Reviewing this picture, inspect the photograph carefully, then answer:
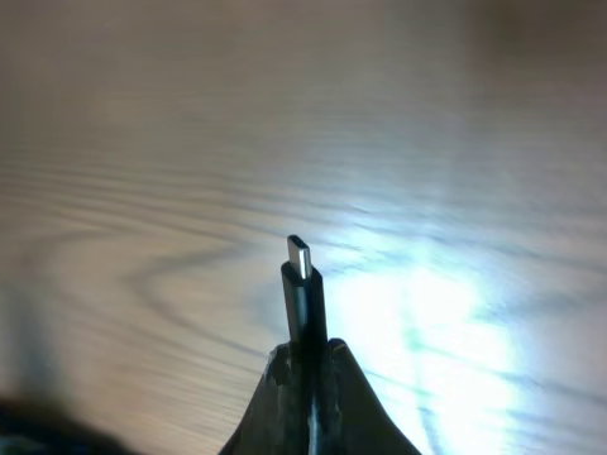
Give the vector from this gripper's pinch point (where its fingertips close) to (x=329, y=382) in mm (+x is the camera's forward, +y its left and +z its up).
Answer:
(-20, -6, 6)

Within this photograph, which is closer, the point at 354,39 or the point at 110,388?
the point at 354,39

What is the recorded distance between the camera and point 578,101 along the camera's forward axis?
16.2 cm

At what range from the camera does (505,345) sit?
20.0 centimetres

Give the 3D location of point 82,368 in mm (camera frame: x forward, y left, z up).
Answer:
(339, 184, -118)

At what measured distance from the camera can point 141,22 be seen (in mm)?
225

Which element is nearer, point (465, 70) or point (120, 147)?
point (465, 70)

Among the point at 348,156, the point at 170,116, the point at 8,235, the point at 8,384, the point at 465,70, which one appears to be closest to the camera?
the point at 465,70

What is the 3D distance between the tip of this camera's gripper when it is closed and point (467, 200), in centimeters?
12.9

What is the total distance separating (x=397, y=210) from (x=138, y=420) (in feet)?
0.91

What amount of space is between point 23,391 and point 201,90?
0.35 m

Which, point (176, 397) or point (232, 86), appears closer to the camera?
point (232, 86)

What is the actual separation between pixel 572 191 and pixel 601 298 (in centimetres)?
5.0

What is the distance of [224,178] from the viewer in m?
0.23

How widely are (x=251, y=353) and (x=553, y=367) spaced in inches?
6.61

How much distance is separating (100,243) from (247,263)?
4.67 inches

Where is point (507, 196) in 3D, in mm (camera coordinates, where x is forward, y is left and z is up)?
(181, -90, 14)

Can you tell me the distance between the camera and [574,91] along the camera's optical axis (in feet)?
0.53

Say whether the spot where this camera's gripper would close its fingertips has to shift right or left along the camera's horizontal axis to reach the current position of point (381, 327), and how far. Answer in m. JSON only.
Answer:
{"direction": "right", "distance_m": 0.043}

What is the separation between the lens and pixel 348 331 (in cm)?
23.1

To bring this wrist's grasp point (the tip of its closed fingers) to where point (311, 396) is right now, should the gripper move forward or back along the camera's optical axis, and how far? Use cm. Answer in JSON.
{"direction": "back", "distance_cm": 2.2}

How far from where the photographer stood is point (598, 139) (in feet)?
0.54

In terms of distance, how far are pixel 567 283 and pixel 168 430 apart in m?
0.29

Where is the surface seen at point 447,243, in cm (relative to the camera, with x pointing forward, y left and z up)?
(19.7, -6.9, -0.8)

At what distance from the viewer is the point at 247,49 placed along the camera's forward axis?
8.15 inches

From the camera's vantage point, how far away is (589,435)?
0.20 m

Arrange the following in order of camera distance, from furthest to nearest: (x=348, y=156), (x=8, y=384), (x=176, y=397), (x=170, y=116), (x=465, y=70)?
(x=8, y=384), (x=176, y=397), (x=170, y=116), (x=348, y=156), (x=465, y=70)
